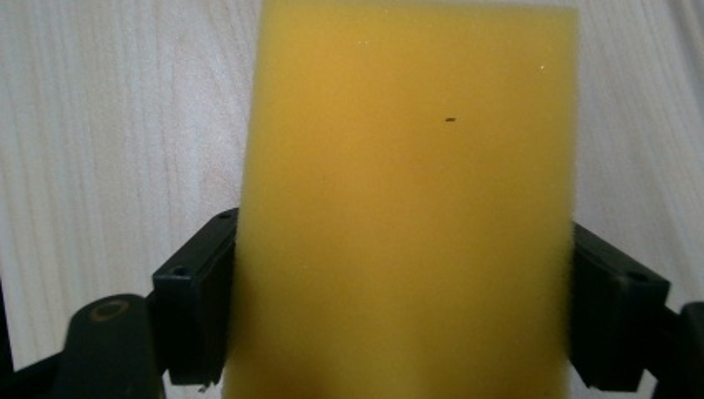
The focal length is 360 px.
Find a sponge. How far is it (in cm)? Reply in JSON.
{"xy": [407, 206], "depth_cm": 7.1}
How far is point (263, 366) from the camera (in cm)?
7.2
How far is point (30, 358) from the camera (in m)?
0.108
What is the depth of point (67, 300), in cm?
10.9
